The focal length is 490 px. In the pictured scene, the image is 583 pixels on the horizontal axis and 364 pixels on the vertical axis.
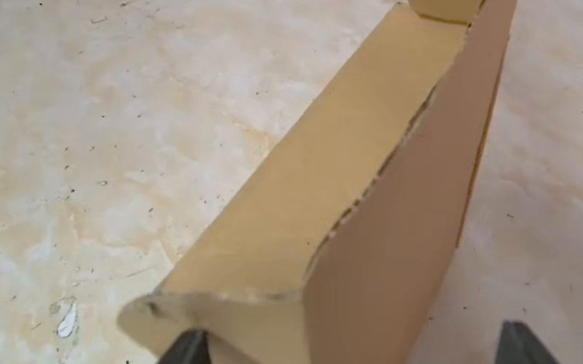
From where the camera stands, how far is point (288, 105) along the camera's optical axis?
0.382 meters

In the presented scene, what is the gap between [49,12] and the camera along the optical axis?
0.448 metres

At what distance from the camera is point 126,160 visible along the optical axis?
1.169 ft

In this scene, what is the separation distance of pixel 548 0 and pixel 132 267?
0.435 m

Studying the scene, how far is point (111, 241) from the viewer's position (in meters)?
0.324

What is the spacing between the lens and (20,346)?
293 mm

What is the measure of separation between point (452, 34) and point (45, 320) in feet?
0.840

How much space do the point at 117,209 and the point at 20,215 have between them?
5.8 centimetres

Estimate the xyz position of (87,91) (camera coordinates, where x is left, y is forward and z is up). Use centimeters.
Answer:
(15.4, 39.4, 6.8)

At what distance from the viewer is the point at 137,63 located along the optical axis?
0.411 meters

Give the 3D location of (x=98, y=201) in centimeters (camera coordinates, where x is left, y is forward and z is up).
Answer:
(12.1, 34.0, -0.8)

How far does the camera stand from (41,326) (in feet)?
0.978

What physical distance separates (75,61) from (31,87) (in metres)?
0.036

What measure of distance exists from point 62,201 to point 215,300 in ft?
0.890

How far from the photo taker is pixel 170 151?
360 millimetres

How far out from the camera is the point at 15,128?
37.6 centimetres

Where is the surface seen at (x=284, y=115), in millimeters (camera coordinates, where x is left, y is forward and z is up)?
(4, 377, 50)
